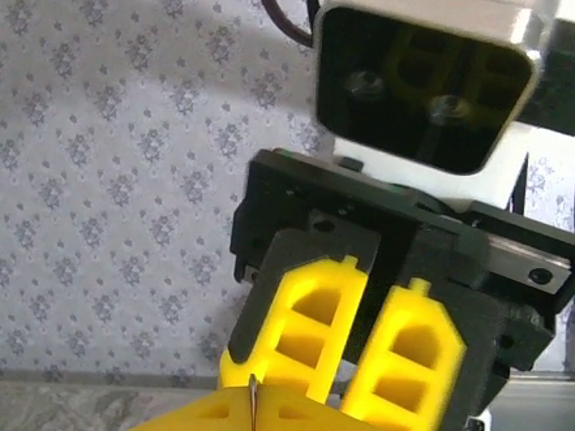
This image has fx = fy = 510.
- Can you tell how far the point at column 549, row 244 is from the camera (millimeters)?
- 150mm
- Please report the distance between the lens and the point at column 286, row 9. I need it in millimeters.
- 675mm
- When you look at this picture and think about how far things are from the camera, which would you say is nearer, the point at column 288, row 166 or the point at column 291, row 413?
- the point at column 291, row 413
